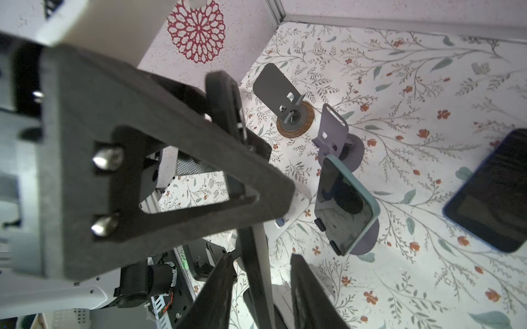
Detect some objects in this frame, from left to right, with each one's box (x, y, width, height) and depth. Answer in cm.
- red doily: [167, 1, 58, 62], 53.7 cm
- gray phone stand: [253, 63, 61, 75], 36.3 cm
- purple phone stand: [312, 103, 67, 152], 29.8 cm
- light blue smartphone: [315, 155, 65, 101], 19.6 cm

